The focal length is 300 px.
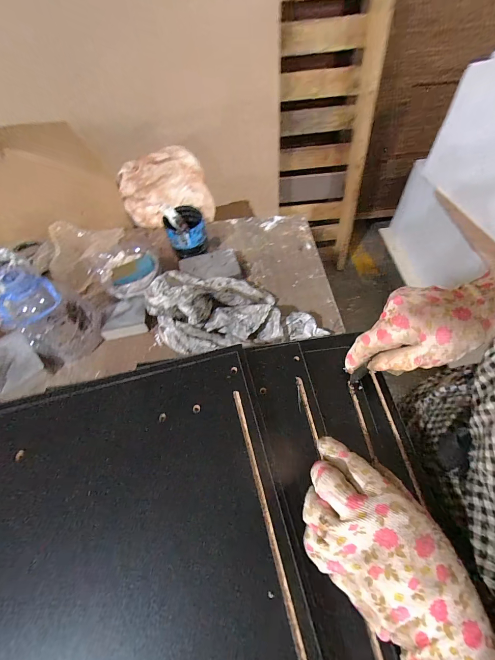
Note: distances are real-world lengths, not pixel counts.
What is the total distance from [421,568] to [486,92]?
1487 mm

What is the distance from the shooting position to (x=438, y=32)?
3.936ft

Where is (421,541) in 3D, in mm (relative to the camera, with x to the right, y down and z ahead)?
(113, 138, 195)

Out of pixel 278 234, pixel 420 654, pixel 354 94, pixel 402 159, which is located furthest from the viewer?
pixel 402 159

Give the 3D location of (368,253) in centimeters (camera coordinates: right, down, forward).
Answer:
(69.1, -43.5, 171.1)

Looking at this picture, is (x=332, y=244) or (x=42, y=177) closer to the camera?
(x=42, y=177)

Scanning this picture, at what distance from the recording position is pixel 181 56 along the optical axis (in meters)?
1.002

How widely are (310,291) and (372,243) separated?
1442 millimetres

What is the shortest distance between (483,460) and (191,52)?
1322 mm

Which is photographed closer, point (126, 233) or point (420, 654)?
point (420, 654)

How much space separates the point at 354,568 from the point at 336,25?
4.855ft

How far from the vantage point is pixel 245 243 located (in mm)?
573

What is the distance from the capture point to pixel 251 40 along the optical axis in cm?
100.0

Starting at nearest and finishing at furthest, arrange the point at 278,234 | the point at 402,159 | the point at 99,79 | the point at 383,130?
1. the point at 278,234
2. the point at 99,79
3. the point at 383,130
4. the point at 402,159

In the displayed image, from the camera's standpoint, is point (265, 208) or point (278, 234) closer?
point (278, 234)

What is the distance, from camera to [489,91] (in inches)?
40.93

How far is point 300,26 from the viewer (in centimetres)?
101.4

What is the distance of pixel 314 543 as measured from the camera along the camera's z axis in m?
0.214

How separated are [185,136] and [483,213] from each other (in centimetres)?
115.9

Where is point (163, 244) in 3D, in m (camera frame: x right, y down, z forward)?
(-0.164, -0.166, 0.585)

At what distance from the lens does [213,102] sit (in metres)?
1.176

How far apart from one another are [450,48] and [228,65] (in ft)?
3.144

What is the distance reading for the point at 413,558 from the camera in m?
0.191
